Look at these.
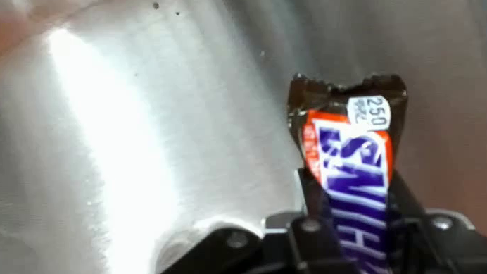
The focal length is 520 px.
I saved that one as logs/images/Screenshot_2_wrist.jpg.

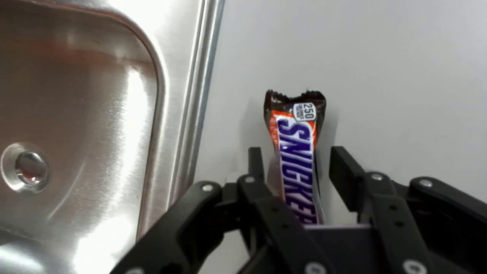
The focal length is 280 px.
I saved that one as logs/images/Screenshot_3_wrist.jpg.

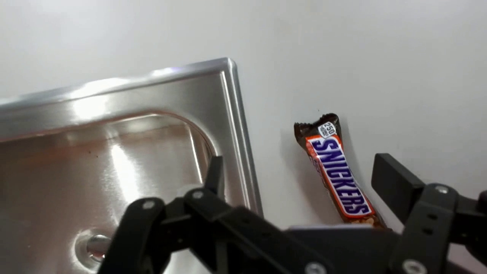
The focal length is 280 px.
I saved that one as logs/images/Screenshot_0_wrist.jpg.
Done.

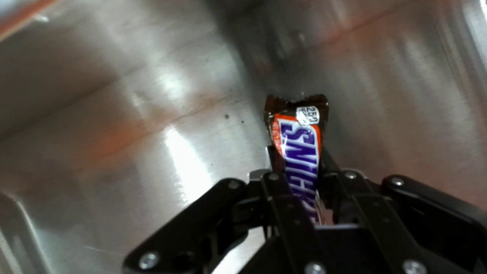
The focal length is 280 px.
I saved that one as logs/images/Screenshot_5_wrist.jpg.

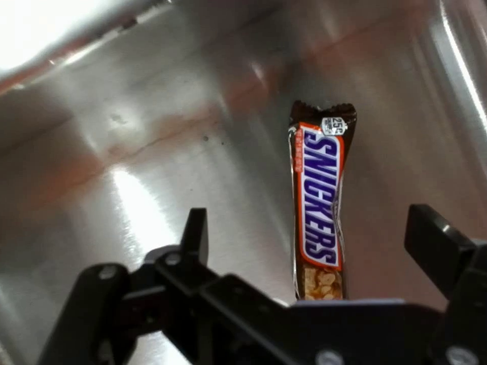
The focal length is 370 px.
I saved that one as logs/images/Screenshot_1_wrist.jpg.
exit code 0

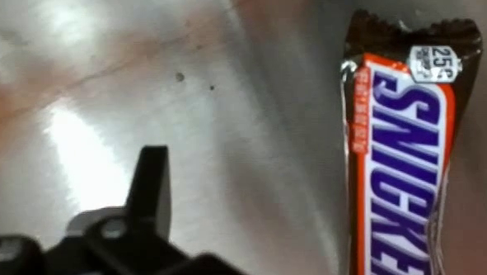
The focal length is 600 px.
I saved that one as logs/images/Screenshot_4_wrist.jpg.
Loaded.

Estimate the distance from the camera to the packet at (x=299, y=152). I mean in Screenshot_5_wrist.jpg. 14.2 cm
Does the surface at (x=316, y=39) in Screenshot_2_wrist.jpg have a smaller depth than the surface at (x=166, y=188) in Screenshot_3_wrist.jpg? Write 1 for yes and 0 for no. 0
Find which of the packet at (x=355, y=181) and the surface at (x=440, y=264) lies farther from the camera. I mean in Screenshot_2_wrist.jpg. the packet at (x=355, y=181)
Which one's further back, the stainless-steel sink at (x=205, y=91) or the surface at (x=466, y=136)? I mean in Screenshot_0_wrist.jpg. the surface at (x=466, y=136)
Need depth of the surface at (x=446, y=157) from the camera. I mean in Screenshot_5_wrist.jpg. 15.8 cm
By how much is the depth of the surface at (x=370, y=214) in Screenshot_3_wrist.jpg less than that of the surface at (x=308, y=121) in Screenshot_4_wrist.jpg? 9.2 cm
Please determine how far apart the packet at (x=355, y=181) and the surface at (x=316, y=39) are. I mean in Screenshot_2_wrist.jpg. 10.1 cm
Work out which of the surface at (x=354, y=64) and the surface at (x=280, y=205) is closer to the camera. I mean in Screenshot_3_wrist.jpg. the surface at (x=280, y=205)
